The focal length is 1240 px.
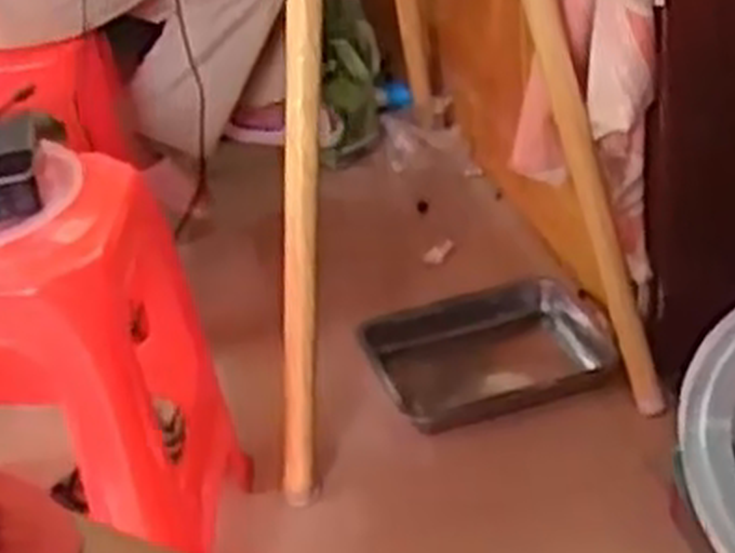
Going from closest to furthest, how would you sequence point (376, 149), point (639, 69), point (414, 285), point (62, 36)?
point (639, 69)
point (62, 36)
point (414, 285)
point (376, 149)

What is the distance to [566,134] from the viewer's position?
4.985ft

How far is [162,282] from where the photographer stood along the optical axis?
1.389 metres

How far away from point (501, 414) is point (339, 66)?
0.715 m

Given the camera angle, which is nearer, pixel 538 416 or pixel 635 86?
pixel 635 86

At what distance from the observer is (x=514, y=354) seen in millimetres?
1798

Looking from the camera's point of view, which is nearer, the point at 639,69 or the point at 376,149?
the point at 639,69

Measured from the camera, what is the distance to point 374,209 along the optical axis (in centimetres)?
200.2

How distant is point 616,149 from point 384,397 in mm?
476

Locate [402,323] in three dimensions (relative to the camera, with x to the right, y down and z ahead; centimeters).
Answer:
(4.9, 6.2, 169.5)

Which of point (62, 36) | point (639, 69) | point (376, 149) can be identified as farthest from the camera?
point (376, 149)

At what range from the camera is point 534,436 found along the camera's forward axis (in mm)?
1639

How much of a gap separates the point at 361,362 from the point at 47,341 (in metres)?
0.655

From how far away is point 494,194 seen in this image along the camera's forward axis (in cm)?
210.9

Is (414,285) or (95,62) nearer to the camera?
(95,62)

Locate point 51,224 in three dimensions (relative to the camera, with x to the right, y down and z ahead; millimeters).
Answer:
(-291, -49, 1145)

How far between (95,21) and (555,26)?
2.000 ft

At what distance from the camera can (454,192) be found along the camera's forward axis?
2023 mm

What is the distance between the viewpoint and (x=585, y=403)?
160.0cm

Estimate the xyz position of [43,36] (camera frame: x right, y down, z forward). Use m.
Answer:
(-0.427, -0.318, 1.629)

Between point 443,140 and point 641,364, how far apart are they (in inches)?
25.67

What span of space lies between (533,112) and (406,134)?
60.2 cm

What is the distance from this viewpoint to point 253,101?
1.777 metres
